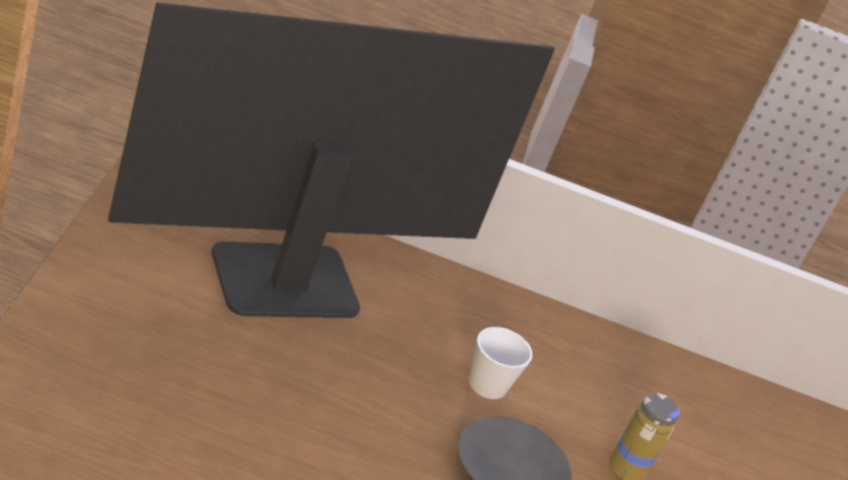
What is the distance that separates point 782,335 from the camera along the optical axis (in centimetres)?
243.8

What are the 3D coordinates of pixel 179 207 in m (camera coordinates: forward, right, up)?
(2.135, -0.362, 0.048)

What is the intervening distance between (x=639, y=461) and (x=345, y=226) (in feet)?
1.892

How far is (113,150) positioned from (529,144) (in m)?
1.200

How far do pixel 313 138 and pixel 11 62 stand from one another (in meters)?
0.570

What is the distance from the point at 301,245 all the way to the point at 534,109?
7.293 ft

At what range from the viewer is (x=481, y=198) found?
7.573 feet

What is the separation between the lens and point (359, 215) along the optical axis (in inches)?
88.72

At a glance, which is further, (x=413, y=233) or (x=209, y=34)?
(x=413, y=233)

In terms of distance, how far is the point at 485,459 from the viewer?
2.120 m

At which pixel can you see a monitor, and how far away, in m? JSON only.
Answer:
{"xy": [316, 142], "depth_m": 2.130}

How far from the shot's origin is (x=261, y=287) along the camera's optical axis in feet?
7.416

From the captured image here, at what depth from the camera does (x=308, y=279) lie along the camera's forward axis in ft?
7.461

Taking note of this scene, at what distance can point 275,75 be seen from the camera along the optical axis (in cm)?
203.1

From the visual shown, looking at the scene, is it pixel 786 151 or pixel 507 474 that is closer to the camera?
pixel 507 474

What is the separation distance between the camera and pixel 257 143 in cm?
210.0

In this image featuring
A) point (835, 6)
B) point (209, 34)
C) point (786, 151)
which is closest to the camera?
point (209, 34)

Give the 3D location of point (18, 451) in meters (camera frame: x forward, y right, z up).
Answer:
(1.872, -0.526, -0.274)
